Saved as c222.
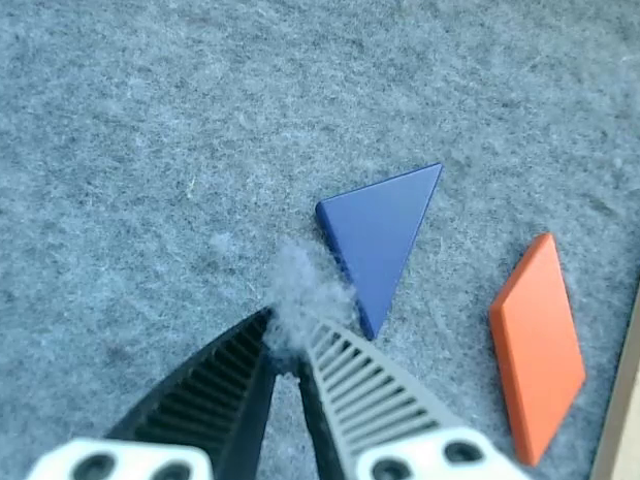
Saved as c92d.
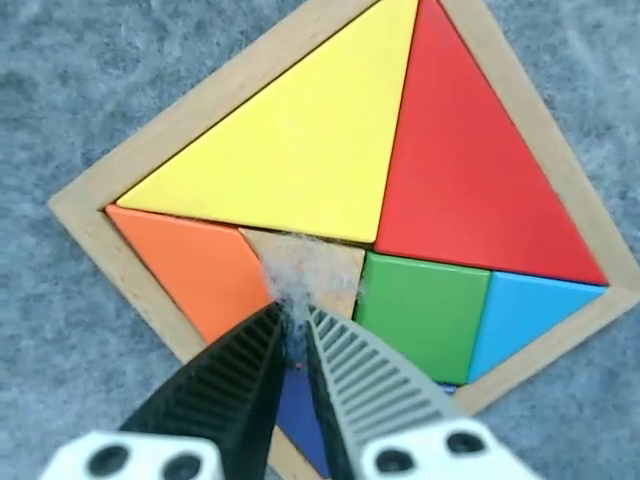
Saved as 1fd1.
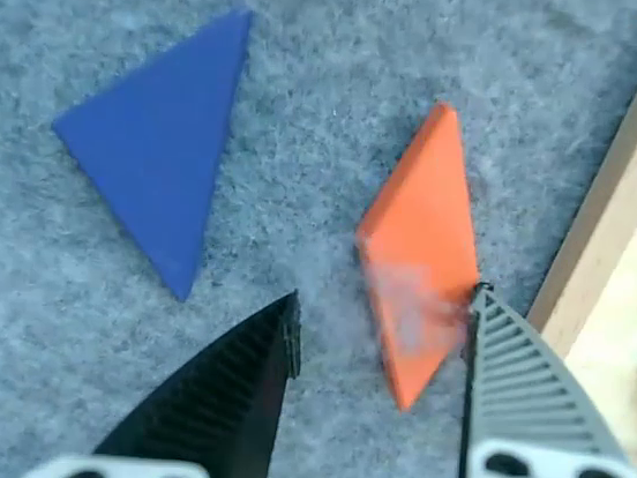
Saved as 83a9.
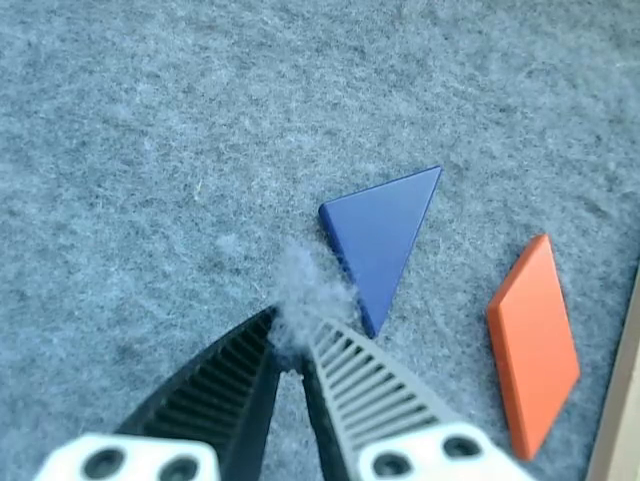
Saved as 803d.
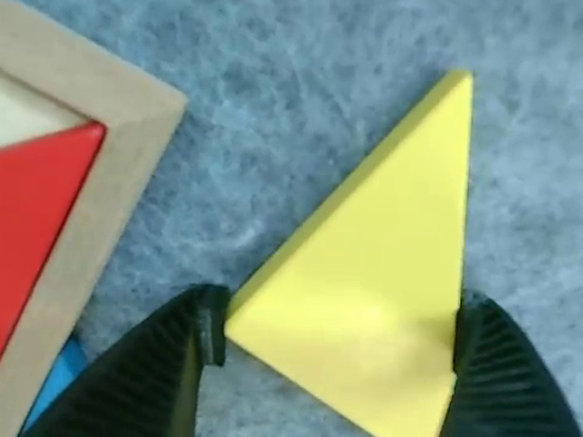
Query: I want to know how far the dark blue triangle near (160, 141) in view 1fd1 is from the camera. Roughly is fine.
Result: The camera is separated from the dark blue triangle near (160, 141) in view 1fd1 by 10 cm.
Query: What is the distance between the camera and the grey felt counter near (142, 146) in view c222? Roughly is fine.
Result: The grey felt counter near (142, 146) in view c222 is at a depth of 15 cm.
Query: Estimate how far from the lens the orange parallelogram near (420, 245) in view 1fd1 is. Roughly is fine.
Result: The orange parallelogram near (420, 245) in view 1fd1 appears at a camera distance of 11 cm.
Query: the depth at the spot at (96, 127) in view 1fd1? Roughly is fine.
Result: The distance from the camera to the spot at (96, 127) in view 1fd1 comes out to 10 cm.
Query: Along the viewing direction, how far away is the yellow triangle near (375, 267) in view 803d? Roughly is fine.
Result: The picture puts the yellow triangle near (375, 267) in view 803d at a depth of 10 cm.
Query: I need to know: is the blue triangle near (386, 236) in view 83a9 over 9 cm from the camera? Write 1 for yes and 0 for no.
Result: 1
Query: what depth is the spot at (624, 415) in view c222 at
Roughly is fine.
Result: From where the picture was taken, the spot at (624, 415) in view c222 is about 14 cm away.
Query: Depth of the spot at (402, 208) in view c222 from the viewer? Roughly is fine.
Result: The depth of the spot at (402, 208) in view c222 is 15 cm.
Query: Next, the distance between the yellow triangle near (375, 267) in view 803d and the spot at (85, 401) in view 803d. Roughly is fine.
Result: The real-world distance between the yellow triangle near (375, 267) in view 803d and the spot at (85, 401) in view 803d is approximately 5 cm.
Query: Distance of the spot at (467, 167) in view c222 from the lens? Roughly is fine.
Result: The picture puts the spot at (467, 167) in view c222 at a depth of 16 cm.
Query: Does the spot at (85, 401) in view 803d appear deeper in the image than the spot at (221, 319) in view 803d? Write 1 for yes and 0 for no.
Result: 0
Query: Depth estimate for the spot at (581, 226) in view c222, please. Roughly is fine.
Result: Along the camera's viewing axis, the spot at (581, 226) in view c222 is 17 cm out.
